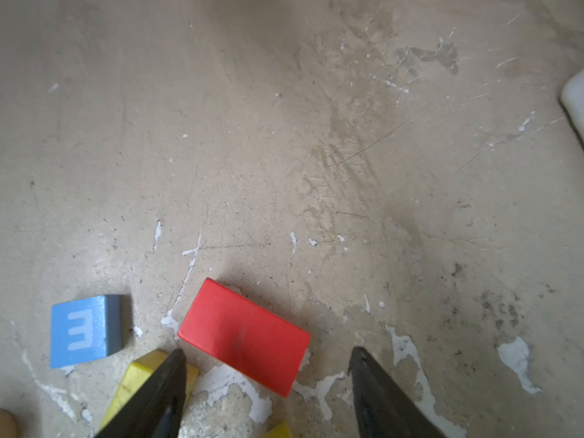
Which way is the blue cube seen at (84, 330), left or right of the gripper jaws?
Left.

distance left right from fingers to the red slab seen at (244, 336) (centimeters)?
Left 1.0 centimetres.

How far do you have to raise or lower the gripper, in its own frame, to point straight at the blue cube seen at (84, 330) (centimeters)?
Down 2.1 centimetres.

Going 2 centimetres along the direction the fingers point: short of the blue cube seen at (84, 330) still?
Yes.

